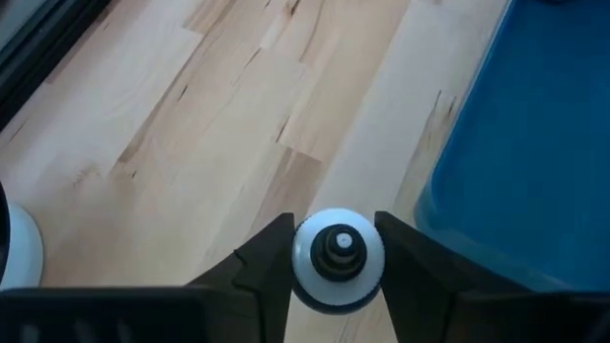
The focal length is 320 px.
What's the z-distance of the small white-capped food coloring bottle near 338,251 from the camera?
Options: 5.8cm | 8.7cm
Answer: 8.7cm
